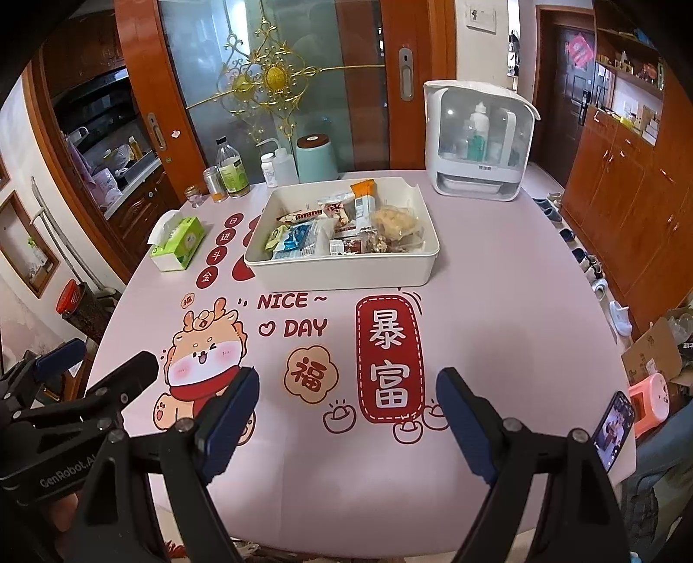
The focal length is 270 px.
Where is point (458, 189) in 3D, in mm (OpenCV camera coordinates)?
(280, -275, 586)

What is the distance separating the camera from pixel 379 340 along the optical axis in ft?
1.292

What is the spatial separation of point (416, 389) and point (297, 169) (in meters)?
0.630

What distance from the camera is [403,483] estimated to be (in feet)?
0.870

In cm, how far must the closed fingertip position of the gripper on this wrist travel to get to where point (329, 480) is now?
24.5

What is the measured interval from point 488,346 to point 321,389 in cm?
26.0

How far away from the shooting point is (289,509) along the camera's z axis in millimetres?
253

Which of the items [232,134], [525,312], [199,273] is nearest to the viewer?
[525,312]

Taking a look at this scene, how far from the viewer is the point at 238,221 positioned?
63.6 cm

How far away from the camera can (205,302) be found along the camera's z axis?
18.74 inches

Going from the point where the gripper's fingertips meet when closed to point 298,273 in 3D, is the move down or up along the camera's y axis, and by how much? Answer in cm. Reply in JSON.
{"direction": "up", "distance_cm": 7.7}

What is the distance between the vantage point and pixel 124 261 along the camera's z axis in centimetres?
106.9

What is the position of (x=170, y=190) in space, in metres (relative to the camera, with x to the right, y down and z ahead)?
(-1.256, -0.766, 1.464)

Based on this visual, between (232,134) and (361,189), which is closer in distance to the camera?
(361,189)

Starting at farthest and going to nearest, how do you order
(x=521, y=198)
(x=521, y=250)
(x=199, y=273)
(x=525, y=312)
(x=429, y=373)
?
(x=521, y=198) → (x=199, y=273) → (x=521, y=250) → (x=525, y=312) → (x=429, y=373)

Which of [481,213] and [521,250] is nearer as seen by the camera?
[521,250]

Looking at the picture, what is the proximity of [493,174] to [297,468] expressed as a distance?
70.1 cm

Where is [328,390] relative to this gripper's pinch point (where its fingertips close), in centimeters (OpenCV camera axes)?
(-2.7, 9.2, 22.5)

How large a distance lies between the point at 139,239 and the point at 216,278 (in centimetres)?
126.2

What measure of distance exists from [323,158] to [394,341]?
1.663ft

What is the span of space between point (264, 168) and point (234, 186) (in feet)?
0.344

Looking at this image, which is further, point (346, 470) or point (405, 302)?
point (405, 302)

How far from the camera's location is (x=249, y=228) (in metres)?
0.611

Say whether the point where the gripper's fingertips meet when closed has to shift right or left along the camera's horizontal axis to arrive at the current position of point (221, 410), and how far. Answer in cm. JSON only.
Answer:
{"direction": "left", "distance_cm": 4.8}

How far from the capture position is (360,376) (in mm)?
363

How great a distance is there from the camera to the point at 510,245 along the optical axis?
1.610 ft

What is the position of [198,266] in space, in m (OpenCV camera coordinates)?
(-0.348, -0.073, 0.546)
